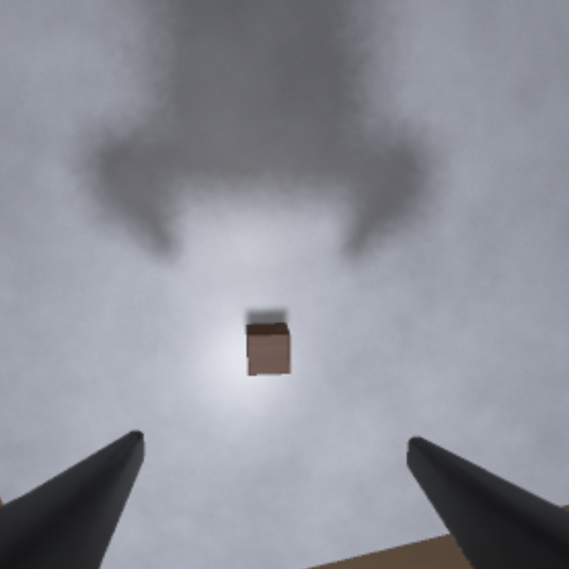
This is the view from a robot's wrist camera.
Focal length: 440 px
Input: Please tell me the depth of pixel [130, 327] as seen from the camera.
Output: Roughly 21.8 cm from the viewpoint.
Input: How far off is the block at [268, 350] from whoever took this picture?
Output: Close to 20.6 cm.
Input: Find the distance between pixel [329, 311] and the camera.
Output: Approximately 22.7 cm.
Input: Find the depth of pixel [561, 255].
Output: It's 23.5 cm away.
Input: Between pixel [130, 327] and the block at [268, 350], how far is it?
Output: About 7.3 cm, straight-line.
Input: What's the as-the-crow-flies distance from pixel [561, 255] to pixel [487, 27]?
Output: I get 11.2 cm.
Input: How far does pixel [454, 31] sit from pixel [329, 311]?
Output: I get 13.8 cm.
